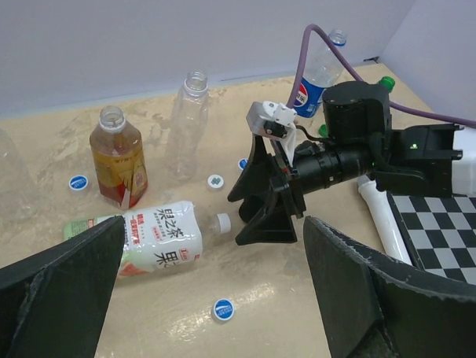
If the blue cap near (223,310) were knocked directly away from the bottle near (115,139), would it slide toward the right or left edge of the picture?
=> right
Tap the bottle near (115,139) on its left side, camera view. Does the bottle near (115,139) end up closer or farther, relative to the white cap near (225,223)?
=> closer
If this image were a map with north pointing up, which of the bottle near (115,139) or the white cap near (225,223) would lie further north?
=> the bottle
